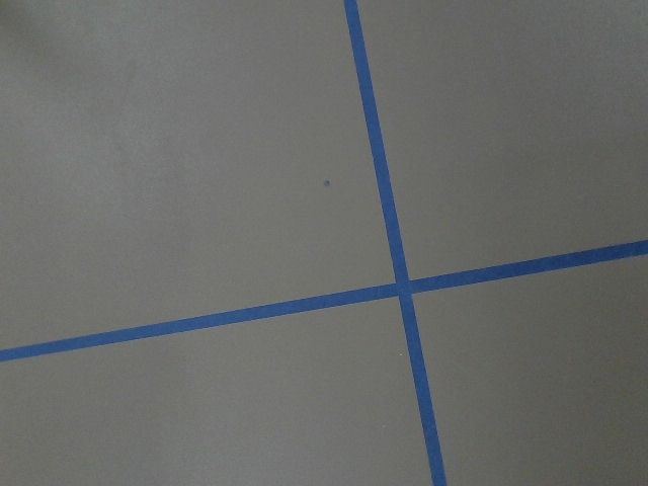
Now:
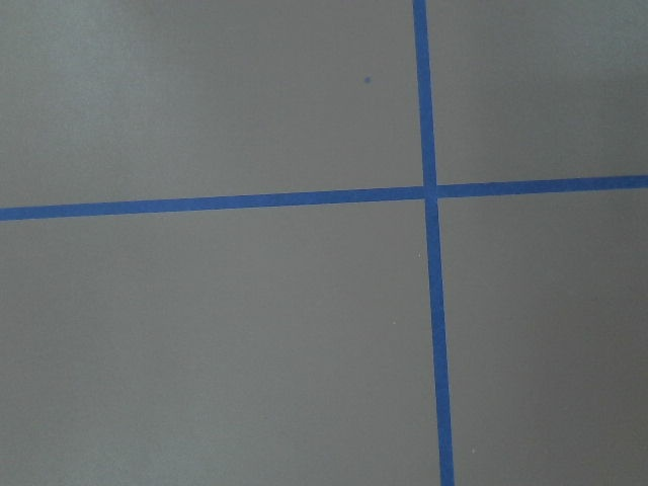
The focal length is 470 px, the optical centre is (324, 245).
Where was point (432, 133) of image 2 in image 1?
[398, 228]
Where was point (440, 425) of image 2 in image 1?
out of view
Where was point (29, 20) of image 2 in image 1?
[17, 169]
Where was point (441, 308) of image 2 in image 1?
[430, 405]
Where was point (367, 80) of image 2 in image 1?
[326, 184]
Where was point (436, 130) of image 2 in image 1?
[401, 224]
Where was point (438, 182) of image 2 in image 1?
[410, 278]
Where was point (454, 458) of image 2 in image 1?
out of view
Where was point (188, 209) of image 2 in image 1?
[175, 329]
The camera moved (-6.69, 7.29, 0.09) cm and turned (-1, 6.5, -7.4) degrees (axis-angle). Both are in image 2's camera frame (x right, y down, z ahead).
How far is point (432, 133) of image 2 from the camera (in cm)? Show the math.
In image 1: (398, 228)
Lens distortion: small
Without the rotation = (398, 228) rotated by (1, -6.5, 7.4) degrees = (346, 226)
Shift in y = 226 - 133 = 93 px
Pixels from centre = 226 - 245 = -19 px
Depth = (focal length * move down - pixels from centre * move ahead) / shift = (470 * 7.29 - (-19) * 0.09) / 93 = (3426.3 - (-1.71)) / 93 = 3428.01 / 93 = 36.9 cm
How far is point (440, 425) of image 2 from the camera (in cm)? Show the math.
In image 1: out of view, so can't triangulate
Estimated depth ~ 35.8 cm
